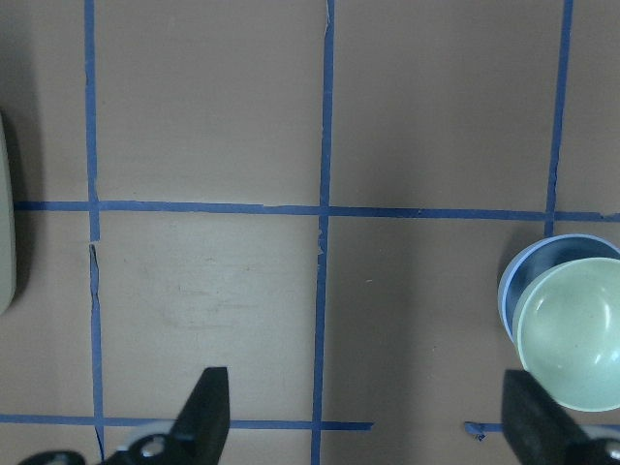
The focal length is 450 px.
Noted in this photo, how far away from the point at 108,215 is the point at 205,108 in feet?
0.505

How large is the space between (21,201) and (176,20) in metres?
0.249

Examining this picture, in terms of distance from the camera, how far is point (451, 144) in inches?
18.47

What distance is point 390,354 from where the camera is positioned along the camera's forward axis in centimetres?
49.5

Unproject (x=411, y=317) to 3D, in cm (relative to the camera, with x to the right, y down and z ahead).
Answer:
(10.8, 9.0, 49.0)

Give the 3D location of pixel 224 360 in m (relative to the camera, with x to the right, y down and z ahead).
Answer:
(-0.097, 0.139, 0.494)

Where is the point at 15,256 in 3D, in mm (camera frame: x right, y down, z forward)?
(-310, 23, 467)

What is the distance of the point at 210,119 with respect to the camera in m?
0.465

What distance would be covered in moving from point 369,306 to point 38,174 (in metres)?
0.378

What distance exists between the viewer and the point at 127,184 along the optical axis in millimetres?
472

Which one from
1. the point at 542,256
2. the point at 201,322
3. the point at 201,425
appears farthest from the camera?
the point at 201,322

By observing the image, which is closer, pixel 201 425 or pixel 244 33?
pixel 201 425

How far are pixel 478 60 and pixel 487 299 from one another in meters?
0.252

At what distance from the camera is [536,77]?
462 mm

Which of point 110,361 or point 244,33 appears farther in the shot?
point 110,361

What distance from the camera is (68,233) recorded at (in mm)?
478

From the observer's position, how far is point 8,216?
452 millimetres

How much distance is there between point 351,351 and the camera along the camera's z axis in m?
0.494

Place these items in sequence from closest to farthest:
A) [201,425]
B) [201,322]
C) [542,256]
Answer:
[201,425] < [542,256] < [201,322]

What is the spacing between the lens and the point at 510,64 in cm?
46.0

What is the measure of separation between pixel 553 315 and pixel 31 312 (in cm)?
56.1

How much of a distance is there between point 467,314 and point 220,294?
0.270m
